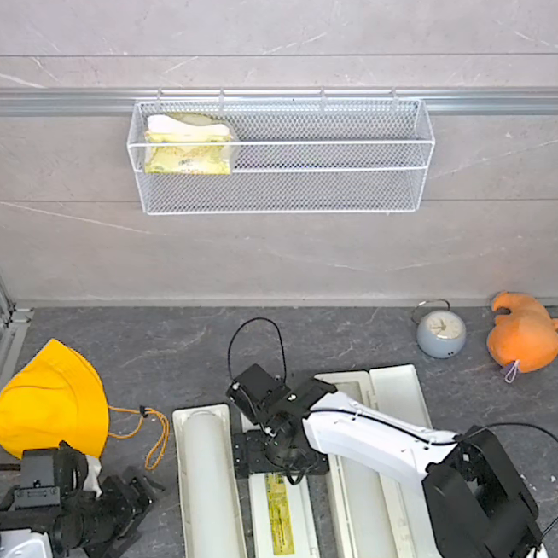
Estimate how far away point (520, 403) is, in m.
1.09
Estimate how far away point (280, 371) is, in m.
1.13
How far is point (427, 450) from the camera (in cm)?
61.5
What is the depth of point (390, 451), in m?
0.64
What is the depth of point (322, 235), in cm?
114.6
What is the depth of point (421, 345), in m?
1.15
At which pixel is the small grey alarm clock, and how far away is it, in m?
(440, 332), 1.132 m
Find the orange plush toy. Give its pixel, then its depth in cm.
(526, 336), 107.7 cm
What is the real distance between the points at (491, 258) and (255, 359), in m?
0.49
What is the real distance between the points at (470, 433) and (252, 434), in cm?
37.4
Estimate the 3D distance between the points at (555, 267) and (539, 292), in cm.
6.6
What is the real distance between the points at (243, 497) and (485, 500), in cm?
44.0
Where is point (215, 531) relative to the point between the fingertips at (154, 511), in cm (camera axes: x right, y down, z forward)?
8.7, 2.8, -0.5
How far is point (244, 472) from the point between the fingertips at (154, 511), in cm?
14.0
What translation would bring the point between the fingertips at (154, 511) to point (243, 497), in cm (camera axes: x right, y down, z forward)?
12.3, 0.0, 8.6
